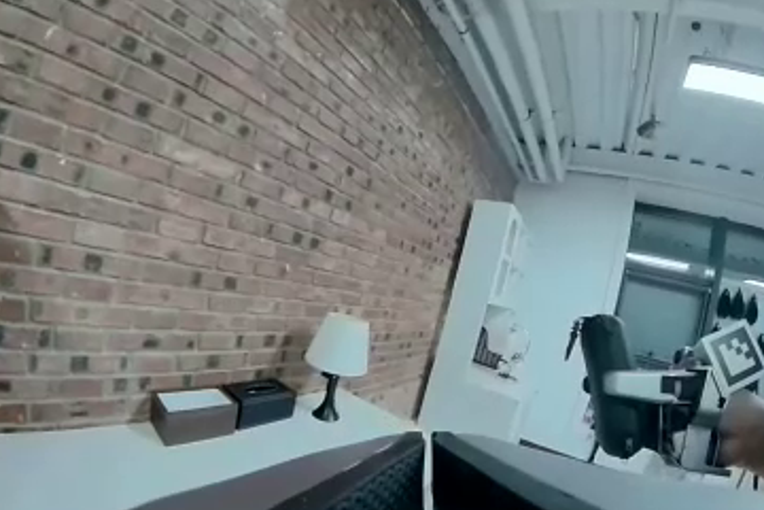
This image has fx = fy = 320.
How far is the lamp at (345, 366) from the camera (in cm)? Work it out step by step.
True span ~ 17.3 cm
Edge pixels: (313, 366), (366, 366)
Apparent span = 366 - 313 = 53 px
Depth = focal length * true span / apparent span = 320 * 17.3 / 53 = 104.5 cm
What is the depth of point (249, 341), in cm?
92.6
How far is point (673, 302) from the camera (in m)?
2.662
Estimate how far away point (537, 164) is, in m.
2.681
